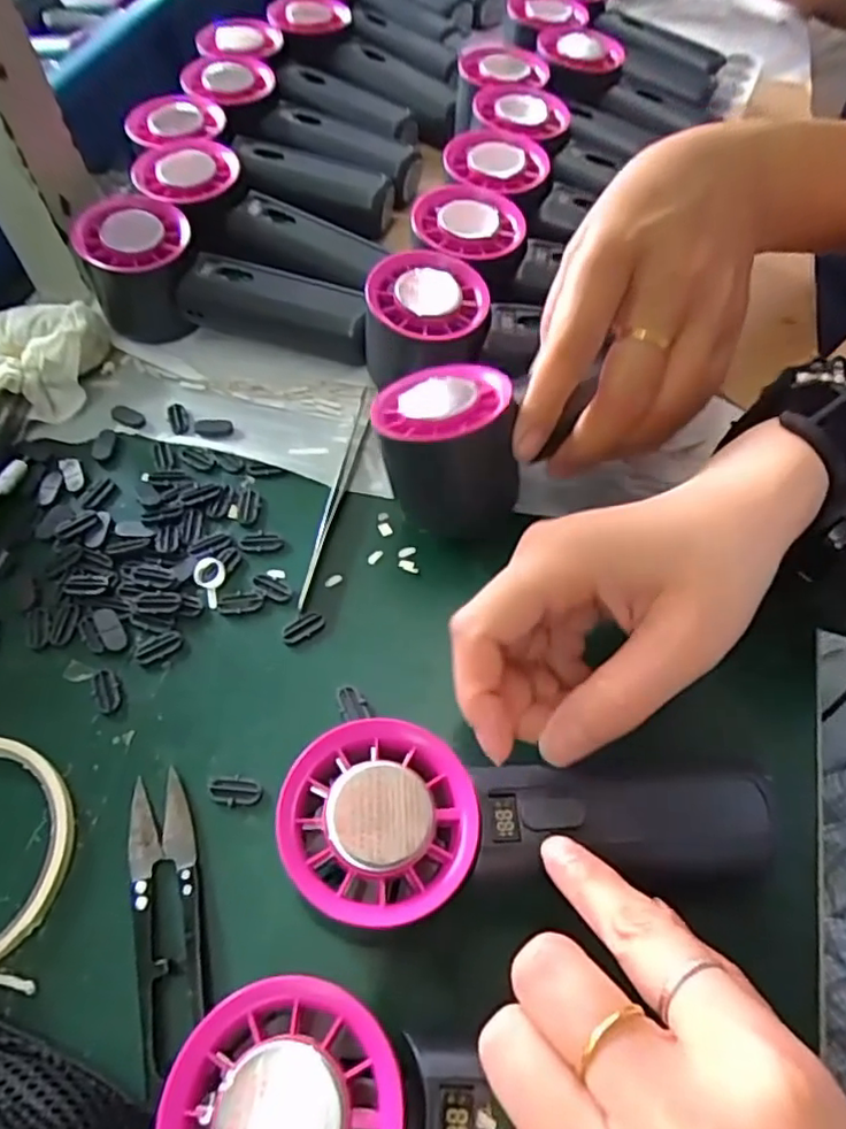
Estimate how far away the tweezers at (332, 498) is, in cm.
32.9
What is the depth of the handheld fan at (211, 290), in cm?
36.8
